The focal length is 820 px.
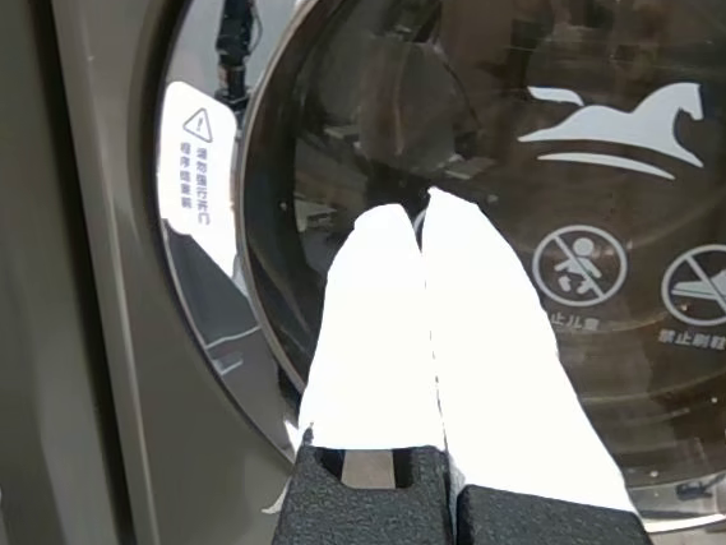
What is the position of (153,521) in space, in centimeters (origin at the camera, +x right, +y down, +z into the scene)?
(-18.2, 21.5, 72.0)

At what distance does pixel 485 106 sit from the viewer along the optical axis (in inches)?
17.90

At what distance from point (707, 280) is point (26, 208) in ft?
1.537

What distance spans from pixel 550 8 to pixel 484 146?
8.2cm

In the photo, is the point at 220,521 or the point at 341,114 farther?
the point at 220,521

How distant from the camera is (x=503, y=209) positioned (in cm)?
48.2

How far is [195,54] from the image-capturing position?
47.2 cm

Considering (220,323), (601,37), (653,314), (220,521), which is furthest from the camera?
(220,521)

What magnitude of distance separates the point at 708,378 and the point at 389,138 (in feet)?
0.796

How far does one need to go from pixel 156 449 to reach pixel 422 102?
1.220 ft

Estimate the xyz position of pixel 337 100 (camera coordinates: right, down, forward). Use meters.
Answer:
(-0.015, -0.098, 0.469)

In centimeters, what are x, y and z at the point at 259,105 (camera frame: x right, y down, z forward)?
(-6.0, -9.6, 47.6)

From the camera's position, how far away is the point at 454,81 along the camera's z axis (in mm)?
452

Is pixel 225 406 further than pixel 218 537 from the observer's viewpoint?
No

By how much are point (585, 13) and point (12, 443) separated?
0.602m

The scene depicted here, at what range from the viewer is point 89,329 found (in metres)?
0.689

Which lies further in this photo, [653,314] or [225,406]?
[225,406]

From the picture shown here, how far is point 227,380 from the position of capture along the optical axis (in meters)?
0.590

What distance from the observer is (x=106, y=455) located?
0.766m

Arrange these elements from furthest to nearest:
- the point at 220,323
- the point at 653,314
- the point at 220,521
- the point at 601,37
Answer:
the point at 220,521 > the point at 220,323 > the point at 653,314 > the point at 601,37

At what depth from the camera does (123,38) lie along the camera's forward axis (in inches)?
18.77

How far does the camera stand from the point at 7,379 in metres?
0.696

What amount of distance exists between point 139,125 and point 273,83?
0.312 ft
